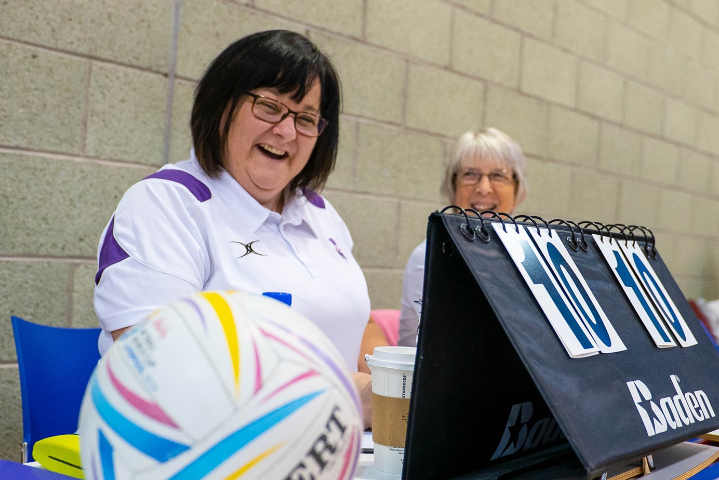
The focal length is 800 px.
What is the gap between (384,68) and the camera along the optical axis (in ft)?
8.95

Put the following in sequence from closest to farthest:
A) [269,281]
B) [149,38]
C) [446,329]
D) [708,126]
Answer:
1. [446,329]
2. [269,281]
3. [149,38]
4. [708,126]

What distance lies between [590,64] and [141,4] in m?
2.34

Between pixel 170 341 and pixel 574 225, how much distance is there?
2.25 ft

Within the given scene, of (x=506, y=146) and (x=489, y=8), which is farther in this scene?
(x=489, y=8)

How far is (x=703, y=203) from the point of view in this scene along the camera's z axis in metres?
4.73

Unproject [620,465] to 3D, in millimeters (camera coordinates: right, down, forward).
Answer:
(359, 311, 1093)

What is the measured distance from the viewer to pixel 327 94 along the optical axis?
1.53m

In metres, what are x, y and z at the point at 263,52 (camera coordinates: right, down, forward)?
(-0.17, -0.33, 1.43)

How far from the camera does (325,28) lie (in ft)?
8.31

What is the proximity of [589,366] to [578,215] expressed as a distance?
2.88 m

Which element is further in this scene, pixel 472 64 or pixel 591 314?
pixel 472 64

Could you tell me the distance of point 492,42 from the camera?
317 cm

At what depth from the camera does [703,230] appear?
4.74 metres

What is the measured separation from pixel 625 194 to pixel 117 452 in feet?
12.3

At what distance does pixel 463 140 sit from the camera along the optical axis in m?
2.32

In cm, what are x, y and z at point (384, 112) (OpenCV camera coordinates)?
(9, -43, 274)

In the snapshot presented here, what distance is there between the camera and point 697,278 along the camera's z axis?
465 centimetres

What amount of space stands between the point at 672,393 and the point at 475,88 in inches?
86.7

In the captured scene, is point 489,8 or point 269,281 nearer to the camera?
point 269,281

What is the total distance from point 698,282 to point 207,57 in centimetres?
353

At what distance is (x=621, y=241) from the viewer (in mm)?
1242

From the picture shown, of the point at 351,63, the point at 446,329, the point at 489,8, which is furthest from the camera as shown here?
the point at 489,8
